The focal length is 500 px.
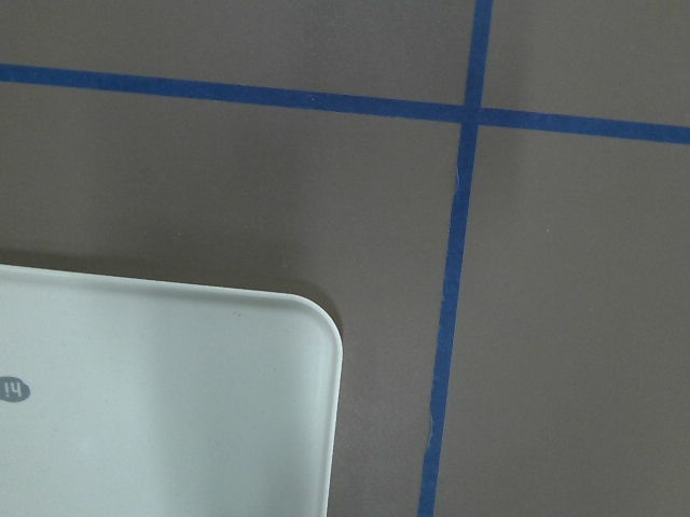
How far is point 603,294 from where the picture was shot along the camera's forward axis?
11.75 inches

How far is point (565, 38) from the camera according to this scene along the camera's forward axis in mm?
283

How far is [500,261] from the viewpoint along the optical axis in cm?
29.7

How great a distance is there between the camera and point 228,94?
11.37 inches

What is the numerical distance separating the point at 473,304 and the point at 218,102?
0.193 m

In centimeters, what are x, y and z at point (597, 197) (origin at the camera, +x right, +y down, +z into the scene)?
(14.8, -3.5, 29.2)

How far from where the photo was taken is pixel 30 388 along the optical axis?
30.6 cm

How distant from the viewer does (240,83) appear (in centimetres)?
28.8

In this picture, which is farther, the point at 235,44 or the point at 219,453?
the point at 219,453

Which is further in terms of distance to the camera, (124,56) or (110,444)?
(110,444)

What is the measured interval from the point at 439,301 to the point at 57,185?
9.38 inches

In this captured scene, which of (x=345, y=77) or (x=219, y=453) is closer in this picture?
(x=345, y=77)

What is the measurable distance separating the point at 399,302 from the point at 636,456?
0.584 feet

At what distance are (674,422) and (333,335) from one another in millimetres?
218

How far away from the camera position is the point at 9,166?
0.968 ft

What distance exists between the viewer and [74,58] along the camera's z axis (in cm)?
28.8

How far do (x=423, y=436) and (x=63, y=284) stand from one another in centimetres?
23.8

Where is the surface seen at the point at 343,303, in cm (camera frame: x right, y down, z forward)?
(-0.1, 2.8, 30.1)

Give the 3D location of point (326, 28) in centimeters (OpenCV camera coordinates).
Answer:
(-1.1, -13.1, 28.4)

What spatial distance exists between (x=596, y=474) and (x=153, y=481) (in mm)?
278

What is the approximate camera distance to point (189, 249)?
29.9 centimetres
